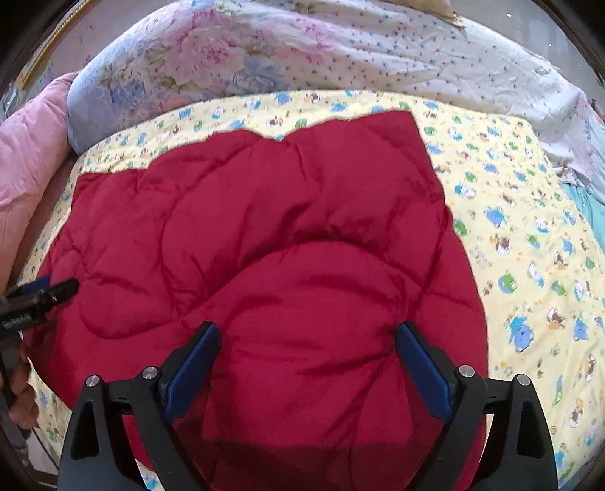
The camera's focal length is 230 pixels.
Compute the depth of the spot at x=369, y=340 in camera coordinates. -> 99 mm, roughly.
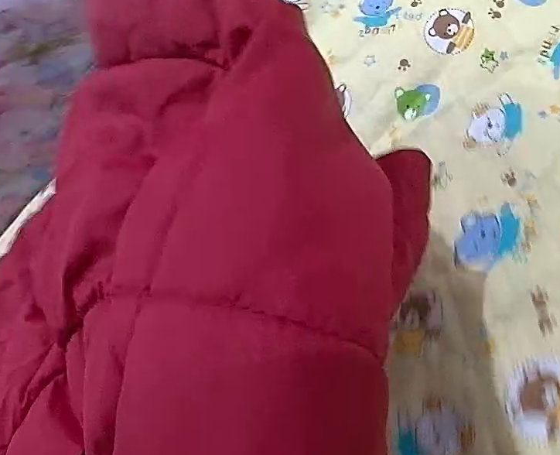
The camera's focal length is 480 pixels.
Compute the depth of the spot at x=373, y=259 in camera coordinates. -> 94 mm, roughly.
